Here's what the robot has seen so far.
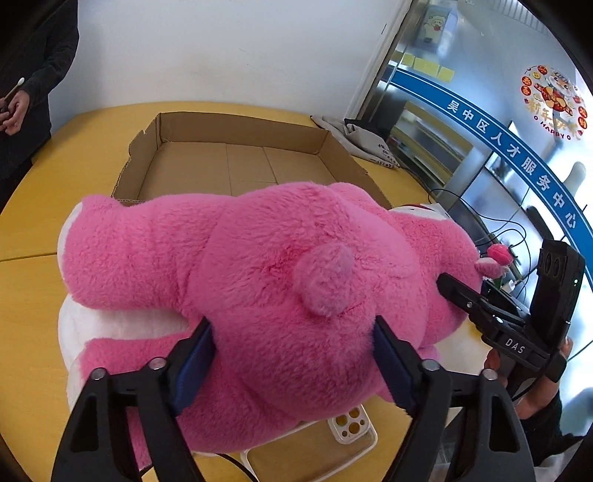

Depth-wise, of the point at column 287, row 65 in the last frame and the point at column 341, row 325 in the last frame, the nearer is the point at column 341, row 325 in the last frame.
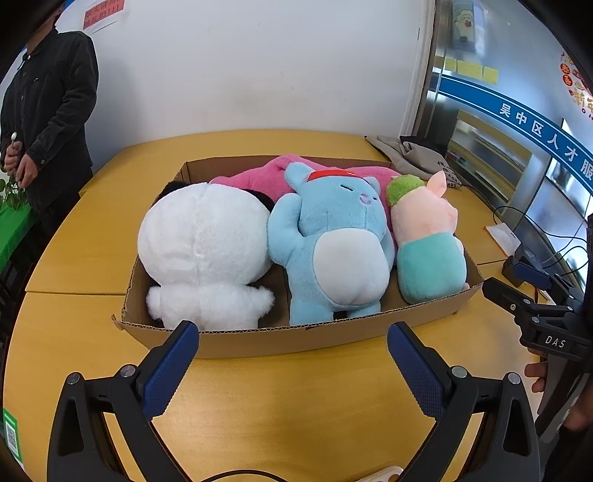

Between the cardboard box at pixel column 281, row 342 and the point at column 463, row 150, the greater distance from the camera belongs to the point at column 463, row 150.
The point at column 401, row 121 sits 87.3 centimetres from the camera.
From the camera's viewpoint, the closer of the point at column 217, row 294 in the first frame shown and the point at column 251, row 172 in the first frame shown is the point at column 217, row 294 in the first frame shown.
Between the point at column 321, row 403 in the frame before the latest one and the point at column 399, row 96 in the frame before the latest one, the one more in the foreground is the point at column 321, row 403 in the frame before the latest one.
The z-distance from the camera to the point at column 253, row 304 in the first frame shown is 9.6 centimetres.
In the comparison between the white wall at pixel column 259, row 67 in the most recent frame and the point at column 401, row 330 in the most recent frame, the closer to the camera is the point at column 401, row 330 in the most recent frame.
